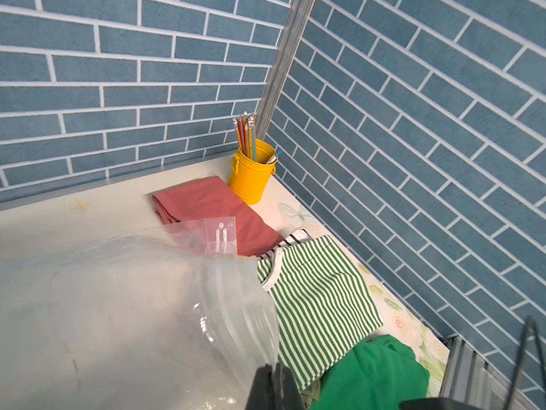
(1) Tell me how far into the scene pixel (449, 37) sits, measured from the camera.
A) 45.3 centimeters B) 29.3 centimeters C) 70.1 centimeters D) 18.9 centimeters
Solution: A
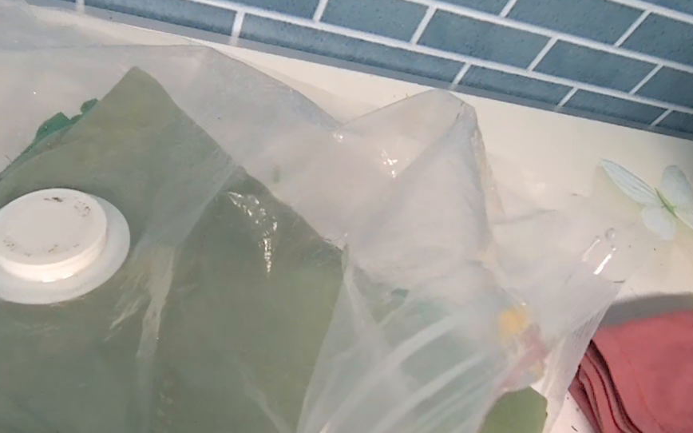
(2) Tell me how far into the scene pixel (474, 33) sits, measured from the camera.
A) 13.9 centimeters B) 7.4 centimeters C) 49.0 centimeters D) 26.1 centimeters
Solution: C
